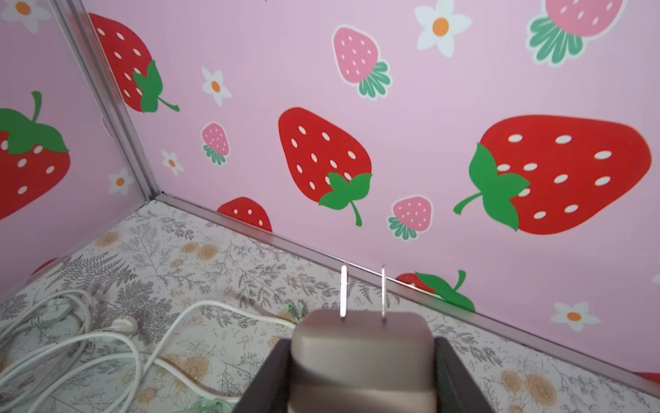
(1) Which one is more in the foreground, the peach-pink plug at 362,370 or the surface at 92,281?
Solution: The peach-pink plug at 362,370
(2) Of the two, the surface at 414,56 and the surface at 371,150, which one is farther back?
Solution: The surface at 371,150
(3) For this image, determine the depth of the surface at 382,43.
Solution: About 14.5 inches
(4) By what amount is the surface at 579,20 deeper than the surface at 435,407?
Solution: About 7.1 inches
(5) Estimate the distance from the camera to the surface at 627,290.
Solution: About 14.9 inches
